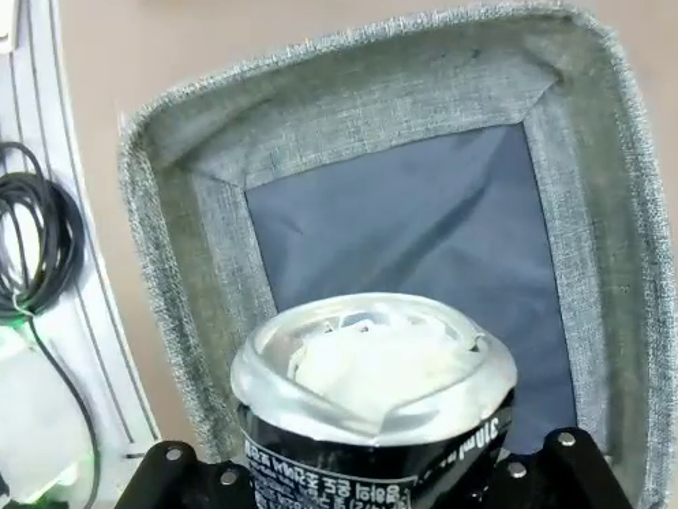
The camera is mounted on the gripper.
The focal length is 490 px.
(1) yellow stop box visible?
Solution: No.
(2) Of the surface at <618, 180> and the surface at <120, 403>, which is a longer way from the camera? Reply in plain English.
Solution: The surface at <120, 403> is farther.
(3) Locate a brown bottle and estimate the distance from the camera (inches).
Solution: I don't see a brown bottle.
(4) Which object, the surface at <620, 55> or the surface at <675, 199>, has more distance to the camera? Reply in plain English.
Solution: The farther one is the surface at <675, 199>.
